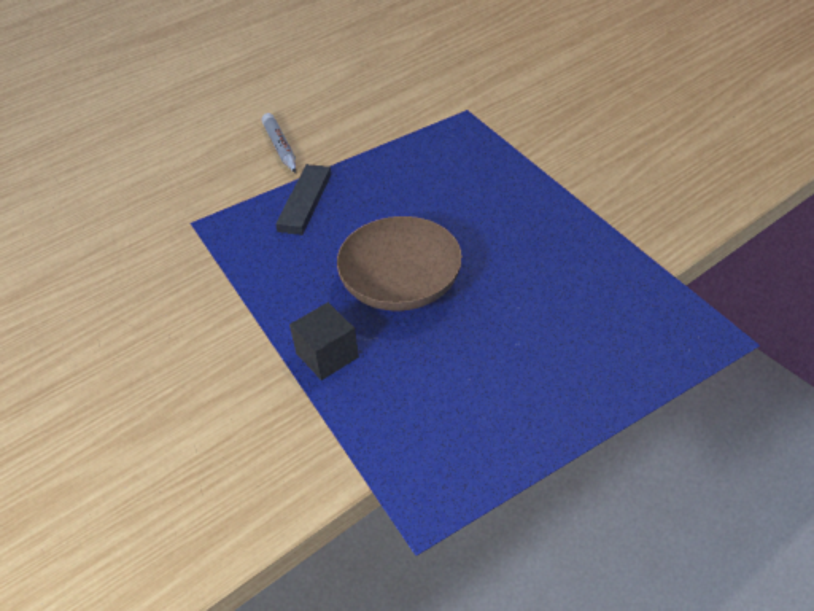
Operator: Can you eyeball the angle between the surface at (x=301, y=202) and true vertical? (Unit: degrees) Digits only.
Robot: 89
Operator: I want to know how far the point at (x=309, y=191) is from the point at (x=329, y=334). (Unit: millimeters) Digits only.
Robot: 220
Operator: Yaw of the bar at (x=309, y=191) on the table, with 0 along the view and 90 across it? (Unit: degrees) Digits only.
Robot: 16
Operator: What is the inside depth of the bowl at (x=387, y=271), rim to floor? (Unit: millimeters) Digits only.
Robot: 31
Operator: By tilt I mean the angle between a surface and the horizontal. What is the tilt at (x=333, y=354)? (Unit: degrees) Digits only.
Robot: 90
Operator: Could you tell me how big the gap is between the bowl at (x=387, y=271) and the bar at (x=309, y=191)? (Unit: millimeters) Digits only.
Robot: 67
